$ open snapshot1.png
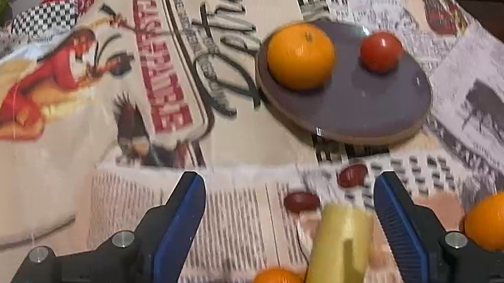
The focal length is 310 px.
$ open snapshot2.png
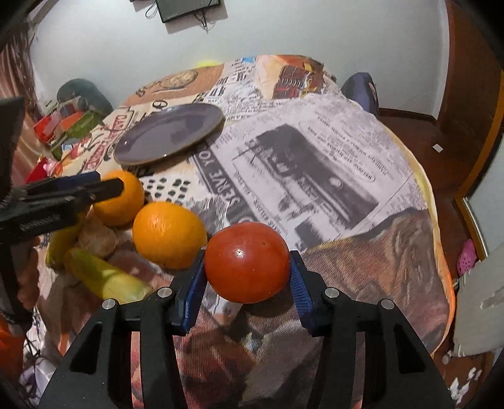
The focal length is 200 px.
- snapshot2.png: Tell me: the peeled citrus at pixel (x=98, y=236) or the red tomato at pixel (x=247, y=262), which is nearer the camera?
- the red tomato
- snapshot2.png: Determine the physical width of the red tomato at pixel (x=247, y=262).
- 4.6 cm
